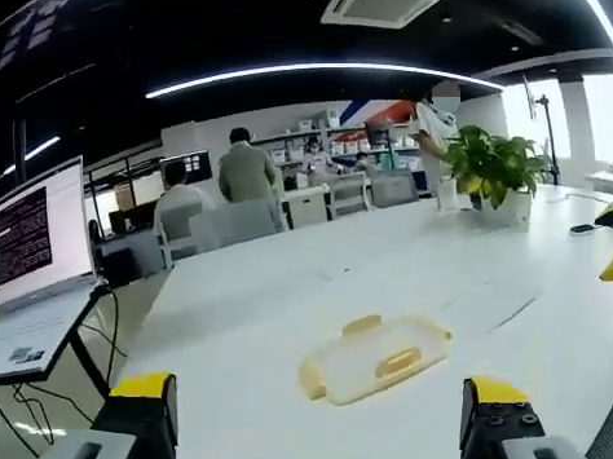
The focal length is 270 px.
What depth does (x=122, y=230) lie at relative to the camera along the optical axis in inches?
177.99

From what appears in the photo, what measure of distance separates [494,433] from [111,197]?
21.406 feet

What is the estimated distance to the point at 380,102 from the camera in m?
5.88

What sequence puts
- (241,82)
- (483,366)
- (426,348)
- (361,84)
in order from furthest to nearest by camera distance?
1. (361,84)
2. (241,82)
3. (426,348)
4. (483,366)

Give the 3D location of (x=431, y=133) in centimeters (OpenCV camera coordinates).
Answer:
(80.3, -64.3, 158.5)

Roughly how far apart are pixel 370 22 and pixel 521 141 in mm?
2782

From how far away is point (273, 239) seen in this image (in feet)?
3.69

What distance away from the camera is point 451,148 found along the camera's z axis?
0.78 meters

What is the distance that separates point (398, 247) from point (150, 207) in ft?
18.20

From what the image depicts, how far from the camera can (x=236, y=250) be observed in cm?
107.8

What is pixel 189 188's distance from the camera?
222.9 centimetres

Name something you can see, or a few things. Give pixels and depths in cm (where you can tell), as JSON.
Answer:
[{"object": "potted plant", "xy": [495, 168], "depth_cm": 66.9}, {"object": "stand", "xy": [92, 357]}, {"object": "white table", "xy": [300, 450], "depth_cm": 20.2}, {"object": "clear plastic food container", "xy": [379, 357]}]

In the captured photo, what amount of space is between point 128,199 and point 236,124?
2.95 metres

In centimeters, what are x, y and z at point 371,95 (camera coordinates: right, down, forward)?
(147.7, -318.3, 574.7)

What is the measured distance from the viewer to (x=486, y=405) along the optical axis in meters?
0.07

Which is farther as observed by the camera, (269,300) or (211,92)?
(211,92)

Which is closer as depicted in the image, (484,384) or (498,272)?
(484,384)

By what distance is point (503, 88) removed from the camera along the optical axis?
14.734 feet
